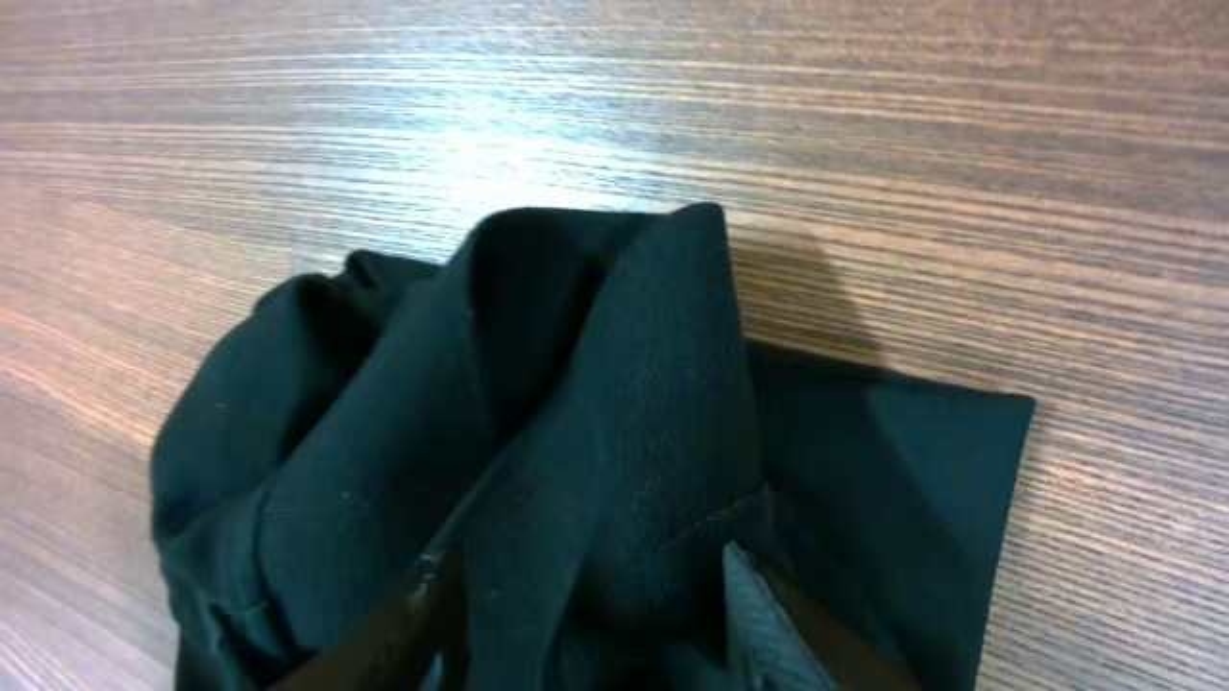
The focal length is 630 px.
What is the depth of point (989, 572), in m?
0.133
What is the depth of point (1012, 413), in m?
0.132
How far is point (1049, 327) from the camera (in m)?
0.132
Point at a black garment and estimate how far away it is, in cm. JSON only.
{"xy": [548, 361], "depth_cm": 12.6}
